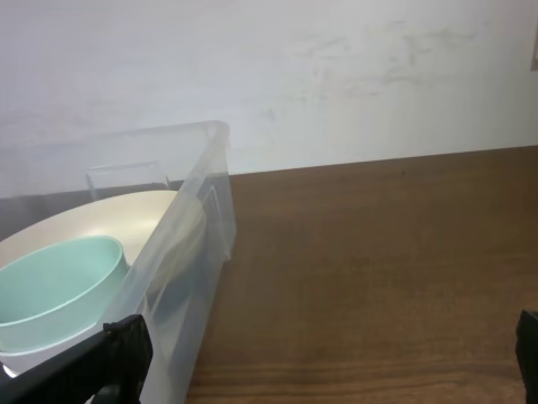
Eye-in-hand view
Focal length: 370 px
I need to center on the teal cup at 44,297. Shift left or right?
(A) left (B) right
(A)

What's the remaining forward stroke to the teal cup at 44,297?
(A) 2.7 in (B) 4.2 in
(B)

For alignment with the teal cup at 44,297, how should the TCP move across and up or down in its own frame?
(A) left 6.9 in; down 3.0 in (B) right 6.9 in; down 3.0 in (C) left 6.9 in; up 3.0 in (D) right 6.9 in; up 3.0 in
(A)

